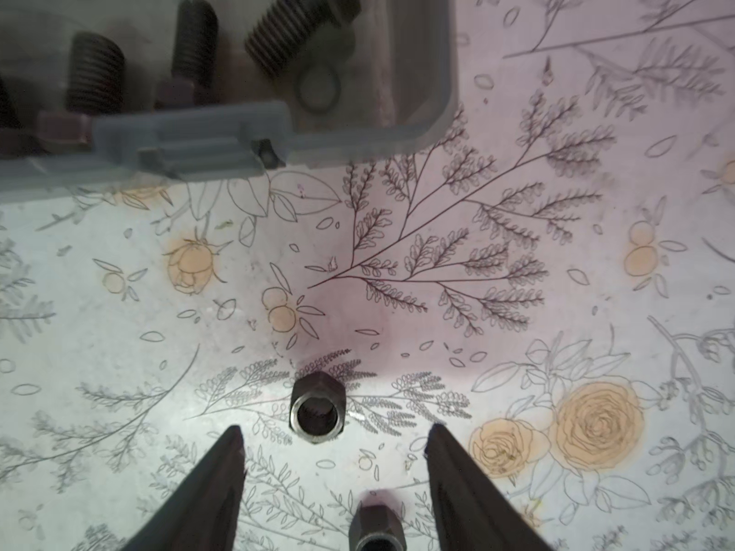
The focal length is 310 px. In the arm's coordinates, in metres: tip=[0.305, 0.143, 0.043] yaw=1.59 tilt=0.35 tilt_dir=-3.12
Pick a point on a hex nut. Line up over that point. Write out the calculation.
Hex nut: pixel (318, 398)
Going straight down, the gripper lands at: (332, 410)
Error right in the image ≈ -0.005 m
Error up in the image ≈ 0.002 m
Image right, in the arm's axes = (cos(yaw), sin(yaw)) = (cos(1.59), sin(1.59)) = (-0.019, 1.000)
Image up, in the arm's axes = (-sin(yaw), cos(yaw)) = (-1.000, -0.019)
Move = error right × image right + error up × image up = -0.005 × (-0.019, 1.000) + 0.002 × (-1.000, -0.019) = (-0.002, -0.005) m
Goal = tip + move = (0.305, 0.143) + (-0.002, -0.005) = (0.303, 0.138) m
Distance to move = √((-0.002)² + (-0.005)²) = 0.005 m
Lined up before the move (within 0.02 m)? 0.005 < 0.02, so yes
